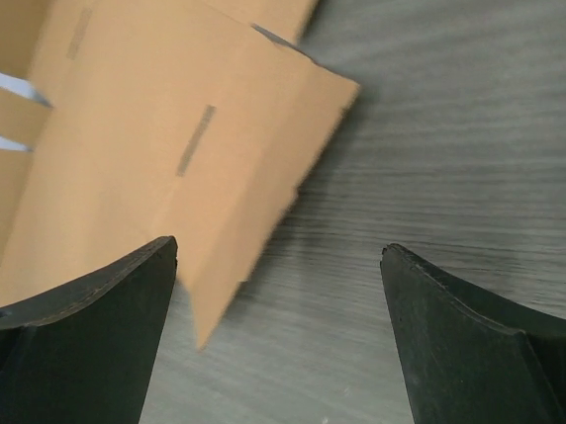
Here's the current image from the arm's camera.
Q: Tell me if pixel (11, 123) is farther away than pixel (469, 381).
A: yes
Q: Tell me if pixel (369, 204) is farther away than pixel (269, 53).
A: no
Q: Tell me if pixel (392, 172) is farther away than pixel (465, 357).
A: yes
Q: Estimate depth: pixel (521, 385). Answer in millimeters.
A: 64 mm
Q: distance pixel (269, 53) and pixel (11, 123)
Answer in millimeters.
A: 356 mm
